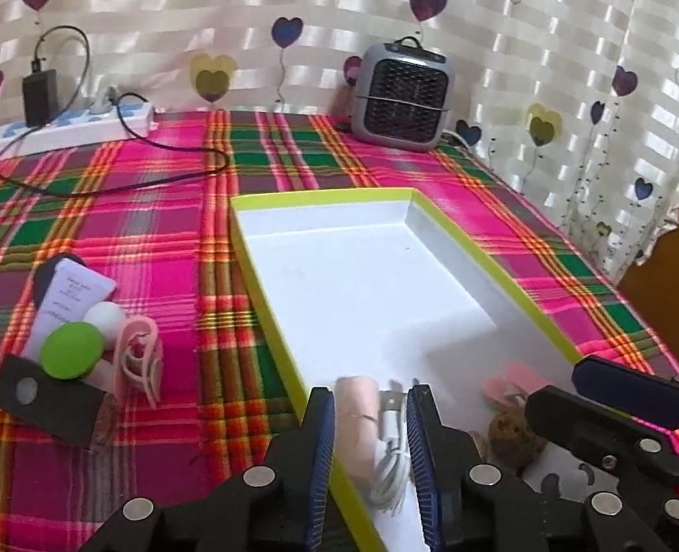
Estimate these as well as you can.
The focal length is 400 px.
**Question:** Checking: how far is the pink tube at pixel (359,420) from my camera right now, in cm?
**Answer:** 16.5 cm

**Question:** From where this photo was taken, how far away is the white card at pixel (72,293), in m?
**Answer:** 0.183 m

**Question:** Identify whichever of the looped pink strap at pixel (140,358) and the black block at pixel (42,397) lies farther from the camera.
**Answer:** the looped pink strap

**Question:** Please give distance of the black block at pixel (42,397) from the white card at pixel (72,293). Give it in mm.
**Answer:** 67 mm

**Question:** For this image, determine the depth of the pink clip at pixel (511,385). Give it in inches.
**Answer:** 7.1 in

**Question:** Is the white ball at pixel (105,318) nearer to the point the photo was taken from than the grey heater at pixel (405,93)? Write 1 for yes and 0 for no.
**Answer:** 1

